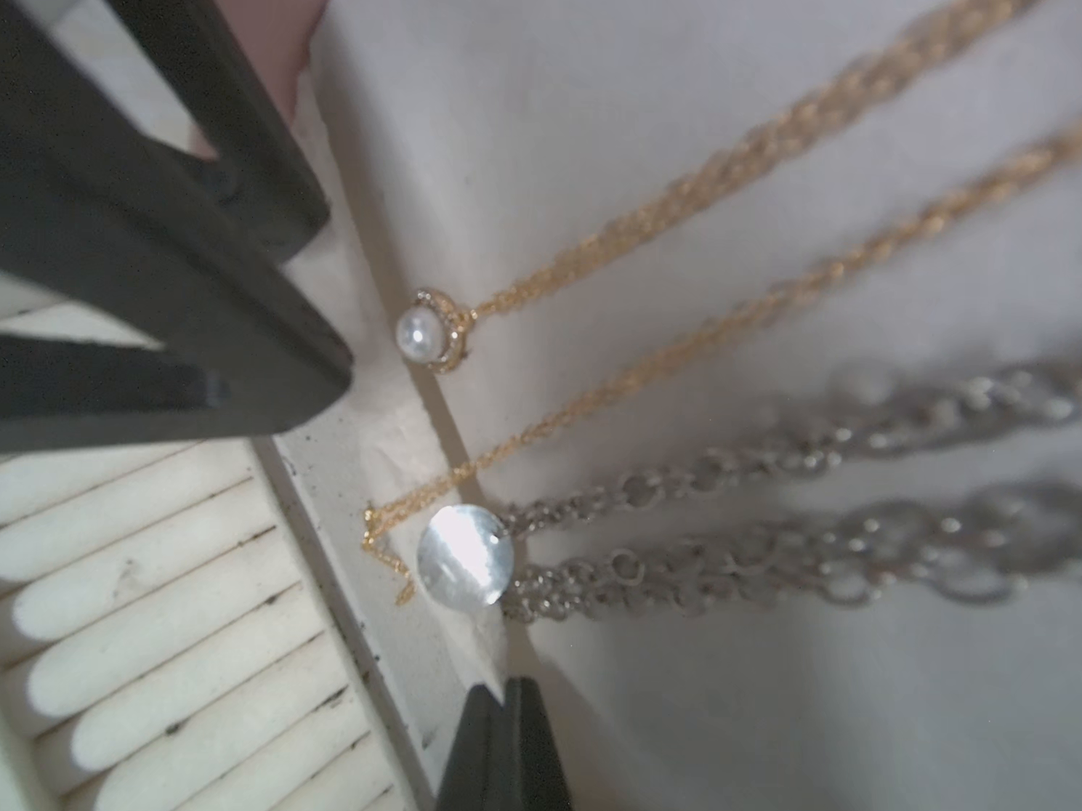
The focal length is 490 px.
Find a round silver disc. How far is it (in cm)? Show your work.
Position in the image: (463, 554)
Edges: (418, 558), (514, 558)
Span in the image = 514 - 418 = 96 px
Real span ~ 1.8 cm
Distance from the camera = focal length * real span / span in the image = 490 * 1.8 / 96 = 9.2 cm
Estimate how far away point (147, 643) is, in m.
0.108
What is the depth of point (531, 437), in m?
0.085
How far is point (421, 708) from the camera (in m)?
0.117
